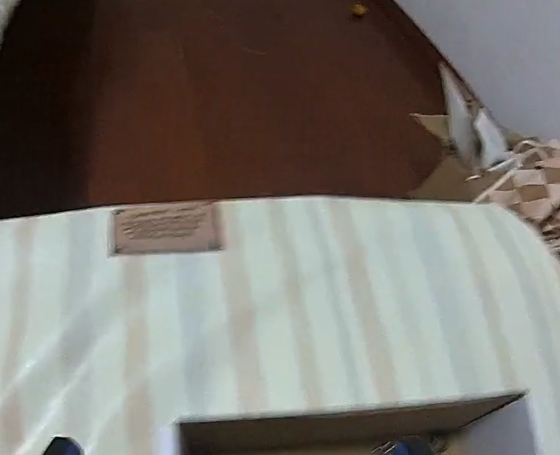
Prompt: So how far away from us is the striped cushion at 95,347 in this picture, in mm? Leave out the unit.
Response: 253

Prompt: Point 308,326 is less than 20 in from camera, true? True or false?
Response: true

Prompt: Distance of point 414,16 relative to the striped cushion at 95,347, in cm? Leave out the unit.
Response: 152.7

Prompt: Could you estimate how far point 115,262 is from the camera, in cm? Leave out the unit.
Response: 29.0

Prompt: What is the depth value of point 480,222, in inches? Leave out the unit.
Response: 14.2

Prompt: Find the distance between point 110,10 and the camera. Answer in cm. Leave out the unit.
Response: 139.4

